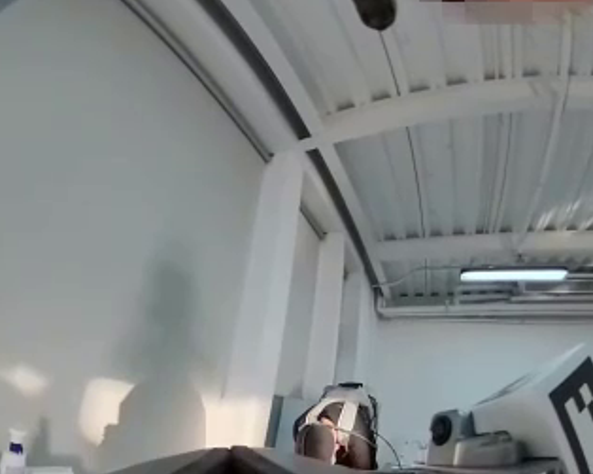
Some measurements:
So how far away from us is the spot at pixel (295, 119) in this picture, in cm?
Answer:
183.9 centimetres
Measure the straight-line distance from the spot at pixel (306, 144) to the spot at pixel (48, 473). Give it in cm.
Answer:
197.1 centimetres
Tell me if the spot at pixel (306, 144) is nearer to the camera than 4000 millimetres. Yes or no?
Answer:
yes
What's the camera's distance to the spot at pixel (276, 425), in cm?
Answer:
169.9 centimetres
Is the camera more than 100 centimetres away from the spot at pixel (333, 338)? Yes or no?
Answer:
yes
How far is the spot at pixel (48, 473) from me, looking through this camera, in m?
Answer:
0.302 metres
